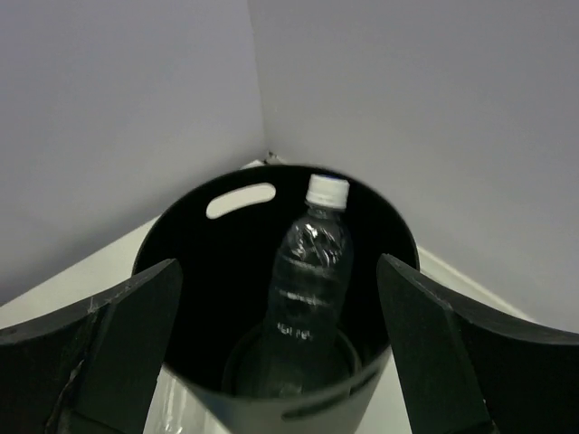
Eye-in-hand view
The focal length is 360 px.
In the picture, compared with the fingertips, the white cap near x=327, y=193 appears higher.
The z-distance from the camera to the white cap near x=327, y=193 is 25.1 cm.
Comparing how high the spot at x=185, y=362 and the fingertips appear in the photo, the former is lower.
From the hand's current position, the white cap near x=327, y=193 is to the right.
